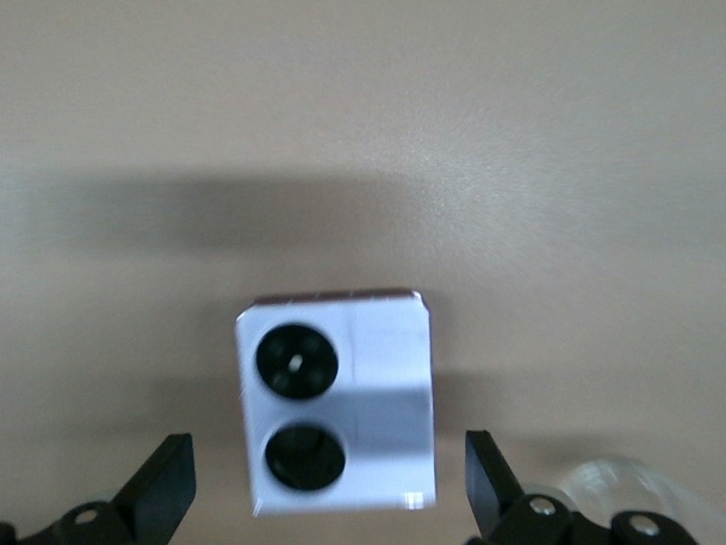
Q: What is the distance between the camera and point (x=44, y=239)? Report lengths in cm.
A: 18.7 cm.
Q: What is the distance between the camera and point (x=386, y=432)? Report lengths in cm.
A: 18.4 cm.
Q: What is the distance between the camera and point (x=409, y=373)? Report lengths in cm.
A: 18.1 cm.
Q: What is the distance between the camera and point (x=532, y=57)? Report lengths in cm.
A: 18.0 cm.
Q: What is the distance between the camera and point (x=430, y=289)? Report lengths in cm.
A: 19.2 cm.
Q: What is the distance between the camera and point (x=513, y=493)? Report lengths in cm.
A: 11.4 cm.
